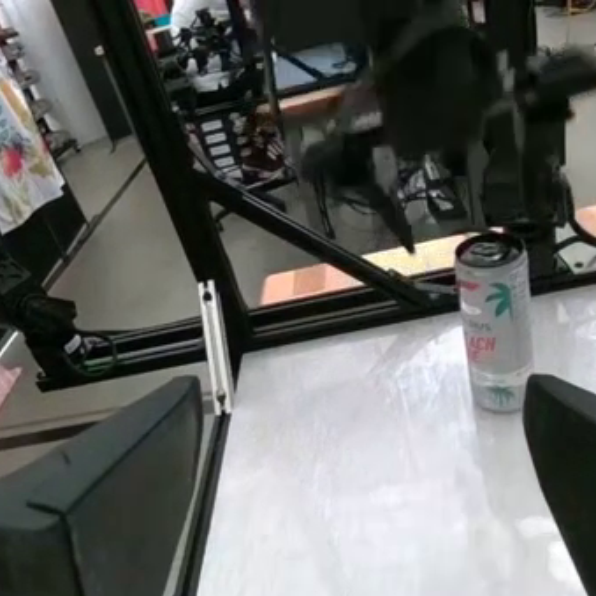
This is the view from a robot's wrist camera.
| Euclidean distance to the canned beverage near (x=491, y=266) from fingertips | 36.4 cm. |
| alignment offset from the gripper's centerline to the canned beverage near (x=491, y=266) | Right 13.0 cm, down 6.4 cm. |
